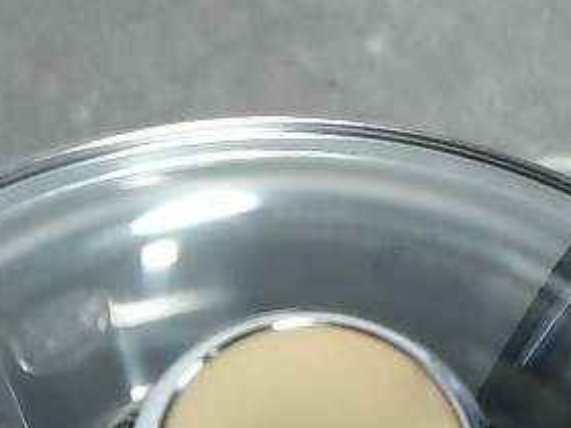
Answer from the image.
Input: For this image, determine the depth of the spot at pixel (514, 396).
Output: 0.184 metres
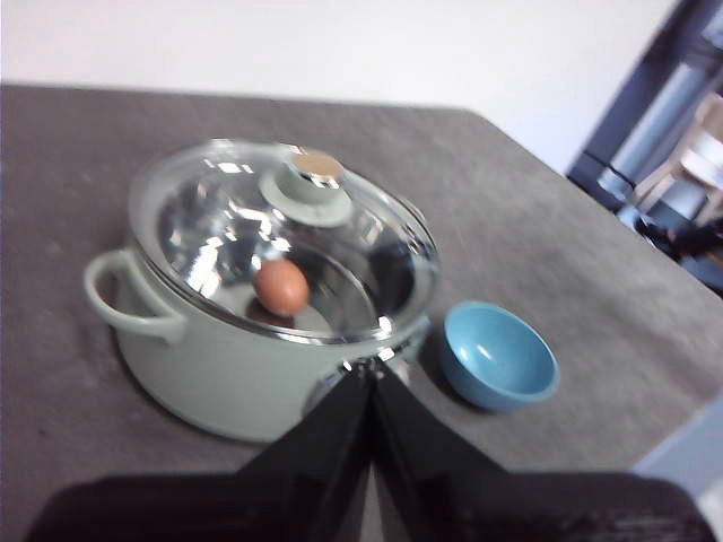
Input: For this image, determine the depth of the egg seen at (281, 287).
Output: 0.421 metres
